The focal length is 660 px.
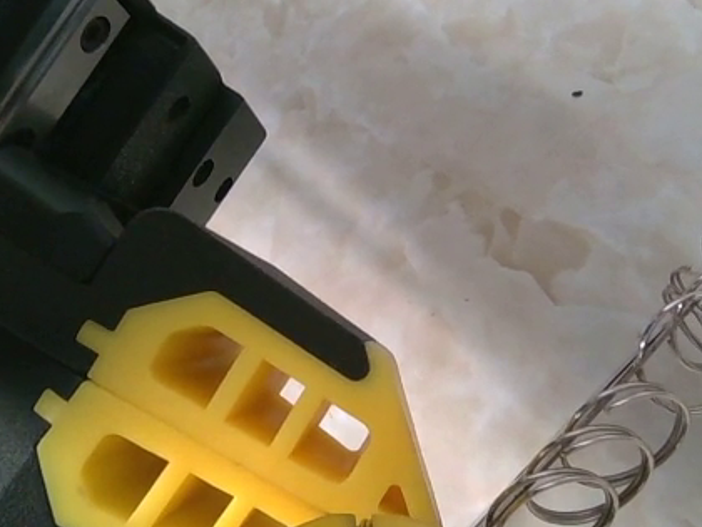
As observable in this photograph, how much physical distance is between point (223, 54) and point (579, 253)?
23.6 centimetres

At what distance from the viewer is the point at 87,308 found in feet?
0.291

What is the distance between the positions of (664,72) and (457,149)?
8.4cm

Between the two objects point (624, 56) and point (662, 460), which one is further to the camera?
point (624, 56)

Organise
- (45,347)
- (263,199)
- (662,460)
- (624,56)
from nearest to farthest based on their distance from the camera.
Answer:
(45,347), (662,460), (624,56), (263,199)

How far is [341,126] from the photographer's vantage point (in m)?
0.315

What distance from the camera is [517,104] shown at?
278 mm

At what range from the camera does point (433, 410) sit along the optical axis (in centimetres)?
23.9

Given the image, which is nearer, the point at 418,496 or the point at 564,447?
the point at 418,496

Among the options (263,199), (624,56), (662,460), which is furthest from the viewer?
(263,199)

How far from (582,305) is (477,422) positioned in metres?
0.056

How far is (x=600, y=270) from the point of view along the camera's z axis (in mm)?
233

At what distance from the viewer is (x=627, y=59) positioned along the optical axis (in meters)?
0.263

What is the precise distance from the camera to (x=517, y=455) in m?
0.220

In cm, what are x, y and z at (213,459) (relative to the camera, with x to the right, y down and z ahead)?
(-2.0, 2.8, 9.3)

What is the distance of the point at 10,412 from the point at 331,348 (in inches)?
1.79

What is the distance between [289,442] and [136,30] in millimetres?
72

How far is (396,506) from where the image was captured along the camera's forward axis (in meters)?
0.102

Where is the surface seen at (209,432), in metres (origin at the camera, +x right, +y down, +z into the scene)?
(-0.020, 0.024, 0.093)

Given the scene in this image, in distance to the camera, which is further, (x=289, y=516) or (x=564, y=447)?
(x=564, y=447)

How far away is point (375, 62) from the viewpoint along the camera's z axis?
0.322m

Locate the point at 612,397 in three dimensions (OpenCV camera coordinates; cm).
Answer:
(8.7, 4.4, 21.4)

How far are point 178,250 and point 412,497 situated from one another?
0.052 m
